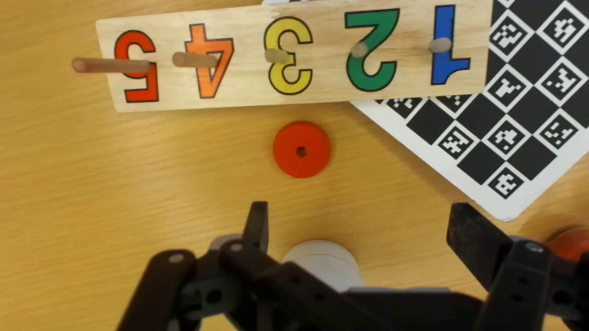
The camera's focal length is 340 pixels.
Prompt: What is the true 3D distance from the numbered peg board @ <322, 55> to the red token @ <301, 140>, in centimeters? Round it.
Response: 5

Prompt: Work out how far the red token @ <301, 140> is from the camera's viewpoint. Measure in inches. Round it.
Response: 8

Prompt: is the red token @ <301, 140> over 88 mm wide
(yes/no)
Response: No

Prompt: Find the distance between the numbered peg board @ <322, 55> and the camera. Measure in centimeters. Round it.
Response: 18

